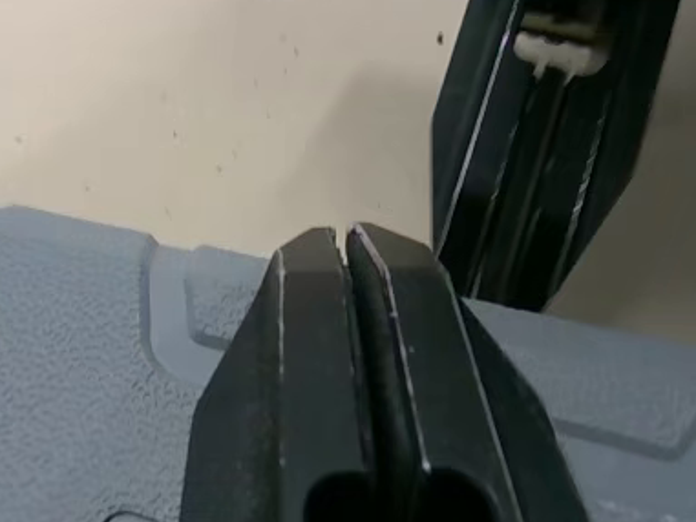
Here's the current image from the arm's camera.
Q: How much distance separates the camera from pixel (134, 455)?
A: 3.4 in.
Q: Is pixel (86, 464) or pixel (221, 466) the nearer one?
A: Pixel (221, 466) sits closer.
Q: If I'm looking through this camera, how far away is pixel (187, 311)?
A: About 3.9 in.
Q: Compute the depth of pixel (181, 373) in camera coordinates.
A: Approximately 3.6 in.
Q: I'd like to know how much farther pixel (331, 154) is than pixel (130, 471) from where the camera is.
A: 4.1 in.
